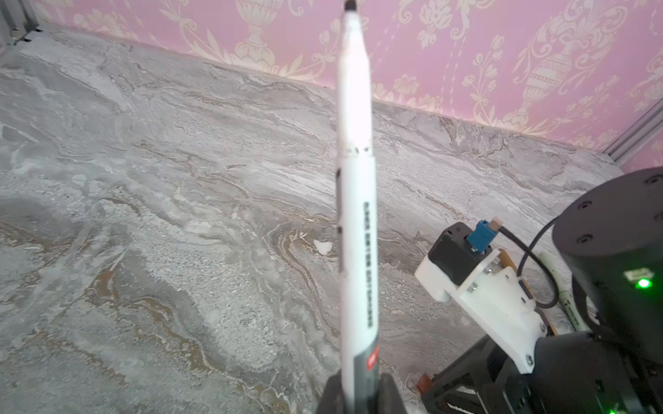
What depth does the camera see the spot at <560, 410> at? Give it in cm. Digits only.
15.4
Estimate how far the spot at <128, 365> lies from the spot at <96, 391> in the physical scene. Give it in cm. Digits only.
2.1
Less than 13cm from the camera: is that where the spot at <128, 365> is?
Nope
